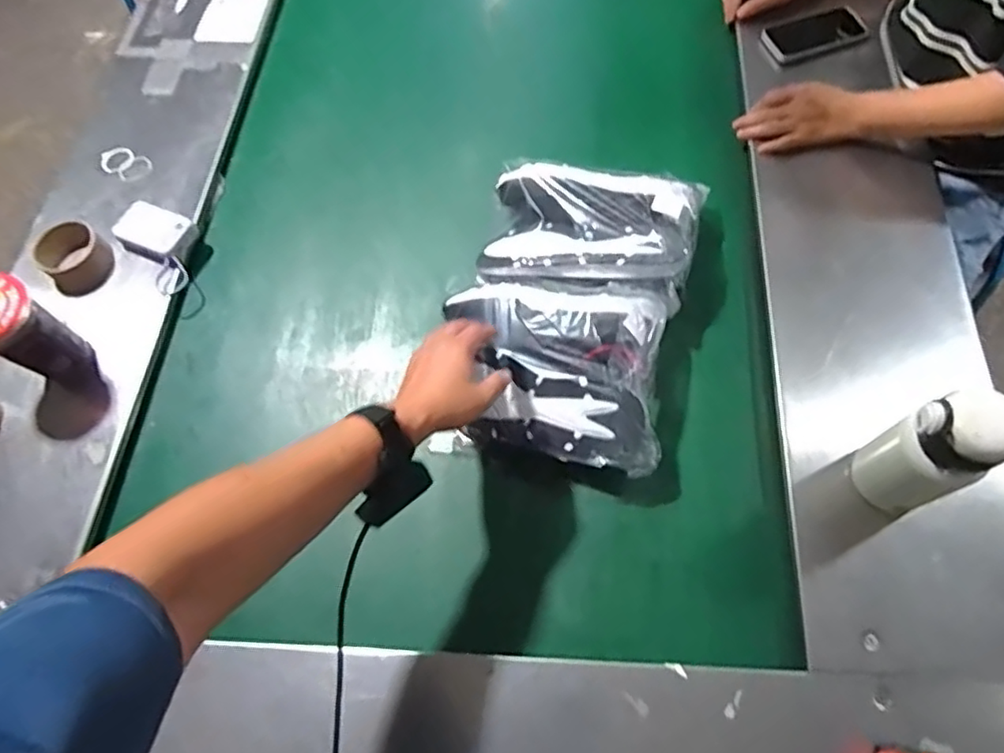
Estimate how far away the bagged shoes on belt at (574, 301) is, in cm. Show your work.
Edges: (588, 169), (538, 452)
True size: about 35.9 cm
Size in pixels = sqrt((588 - 538)^2 + (452 - 169)^2) = 287 px
Focal length: about 630 px
Depth = focal length * true size / size in pixels = 630 * 35.9 / 287 = 78.8 cm
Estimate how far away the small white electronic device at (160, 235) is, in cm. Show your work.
Edges: (118, 219), (191, 248)
True size: about 10.8 cm
Size in pixels = sqrt((191 - 118)^2 + (248 - 219)^2) = 79 px
Depth = focal length * true size / size in pixels = 630 * 10.8 / 79 = 86.1 cm
